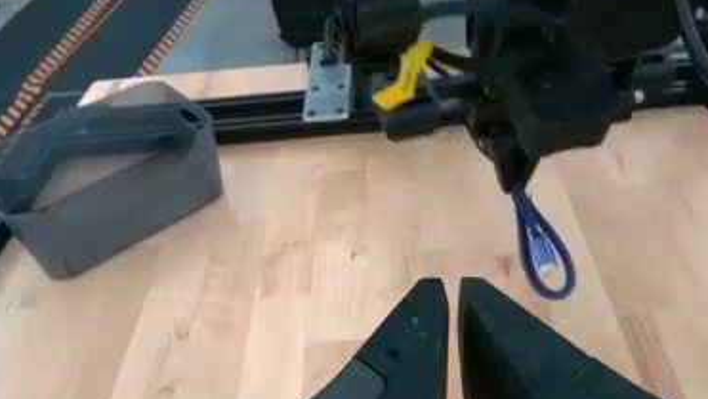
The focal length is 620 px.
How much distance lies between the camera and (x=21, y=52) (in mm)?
3080

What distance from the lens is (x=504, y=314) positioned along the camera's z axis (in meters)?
0.09

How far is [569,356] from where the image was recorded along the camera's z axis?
74mm

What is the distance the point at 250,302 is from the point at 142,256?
0.420 feet

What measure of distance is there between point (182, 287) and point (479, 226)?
265 mm

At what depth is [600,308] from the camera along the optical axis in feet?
1.52

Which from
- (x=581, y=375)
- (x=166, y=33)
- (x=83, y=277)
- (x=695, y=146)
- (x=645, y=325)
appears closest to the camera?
(x=581, y=375)

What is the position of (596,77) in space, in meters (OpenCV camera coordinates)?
(0.127, -0.064, 0.317)

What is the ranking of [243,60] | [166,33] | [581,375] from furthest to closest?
[166,33] > [243,60] > [581,375]

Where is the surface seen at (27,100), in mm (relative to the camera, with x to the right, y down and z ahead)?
(-1363, -416, 2675)

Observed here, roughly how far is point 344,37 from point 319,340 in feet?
1.02

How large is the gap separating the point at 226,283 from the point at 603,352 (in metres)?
0.31

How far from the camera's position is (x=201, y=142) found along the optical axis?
58.6 centimetres

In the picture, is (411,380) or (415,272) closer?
(411,380)

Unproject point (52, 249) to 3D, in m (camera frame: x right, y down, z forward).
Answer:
(-0.254, 0.042, 0.536)

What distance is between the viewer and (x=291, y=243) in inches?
22.17

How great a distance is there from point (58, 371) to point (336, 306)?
0.22 metres

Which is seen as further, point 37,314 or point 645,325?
point 37,314

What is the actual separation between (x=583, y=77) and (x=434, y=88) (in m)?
0.09

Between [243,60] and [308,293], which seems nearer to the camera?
[308,293]

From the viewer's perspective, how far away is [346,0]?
1.984 ft

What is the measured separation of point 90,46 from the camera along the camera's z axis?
303.4 cm

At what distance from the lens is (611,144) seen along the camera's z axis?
62.2 centimetres
